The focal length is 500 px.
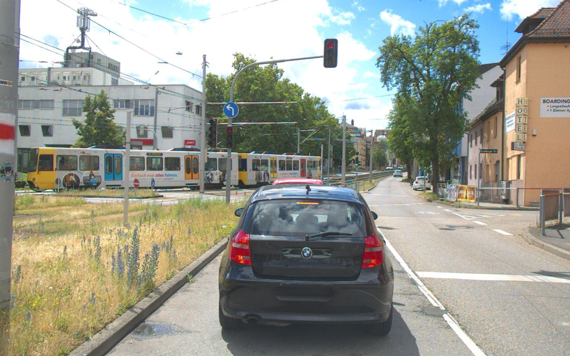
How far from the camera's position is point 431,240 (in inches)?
499

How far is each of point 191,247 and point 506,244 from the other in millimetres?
7538

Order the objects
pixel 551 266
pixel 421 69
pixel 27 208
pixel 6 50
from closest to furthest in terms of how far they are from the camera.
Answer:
pixel 6 50
pixel 551 266
pixel 27 208
pixel 421 69

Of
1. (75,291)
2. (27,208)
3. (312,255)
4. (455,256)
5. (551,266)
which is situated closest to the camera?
(312,255)

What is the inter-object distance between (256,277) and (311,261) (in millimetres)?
517

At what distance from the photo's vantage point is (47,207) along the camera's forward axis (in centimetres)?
2127

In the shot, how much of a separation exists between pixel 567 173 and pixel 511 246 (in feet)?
57.9

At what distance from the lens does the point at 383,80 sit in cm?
3874

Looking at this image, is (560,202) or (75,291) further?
(560,202)

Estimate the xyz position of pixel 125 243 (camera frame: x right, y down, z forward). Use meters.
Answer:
(-2.98, 1.18, 9.36)

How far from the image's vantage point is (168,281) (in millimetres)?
6671

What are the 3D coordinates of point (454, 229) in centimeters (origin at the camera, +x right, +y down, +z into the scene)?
(515, 150, 1523)

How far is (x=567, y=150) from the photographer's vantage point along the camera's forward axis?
26142 mm

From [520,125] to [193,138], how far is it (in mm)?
52289

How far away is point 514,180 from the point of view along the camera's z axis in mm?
28923

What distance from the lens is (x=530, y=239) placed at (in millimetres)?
12673

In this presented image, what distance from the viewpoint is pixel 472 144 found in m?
44.0

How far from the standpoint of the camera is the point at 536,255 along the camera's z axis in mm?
10299

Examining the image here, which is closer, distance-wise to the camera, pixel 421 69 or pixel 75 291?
pixel 75 291

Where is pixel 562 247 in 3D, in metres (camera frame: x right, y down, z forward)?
(5.89, 1.40, 10.62)

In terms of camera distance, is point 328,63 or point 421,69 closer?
point 328,63

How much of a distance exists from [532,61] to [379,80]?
44.5 ft

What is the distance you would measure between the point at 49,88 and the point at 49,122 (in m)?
4.77
